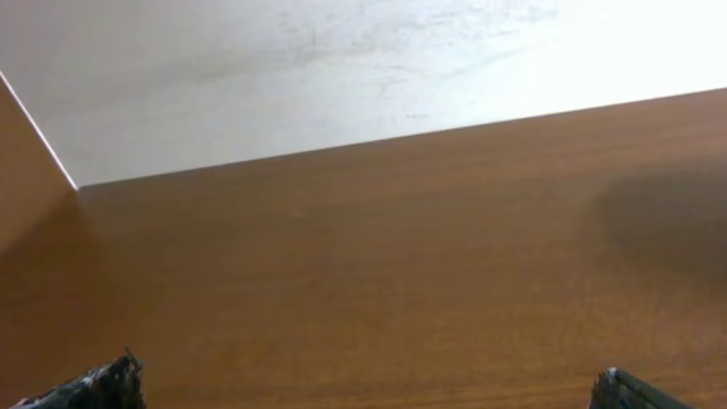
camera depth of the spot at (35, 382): 37 centimetres
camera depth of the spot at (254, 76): 61 centimetres
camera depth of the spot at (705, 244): 34 centimetres
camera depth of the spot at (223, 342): 37 centimetres
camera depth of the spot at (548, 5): 53 centimetres
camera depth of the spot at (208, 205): 58 centimetres
